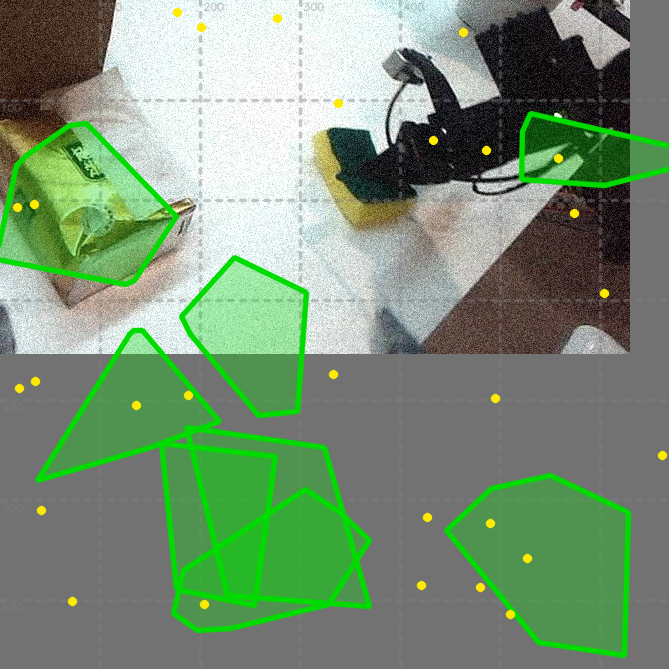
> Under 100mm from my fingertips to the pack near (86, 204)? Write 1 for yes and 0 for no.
0
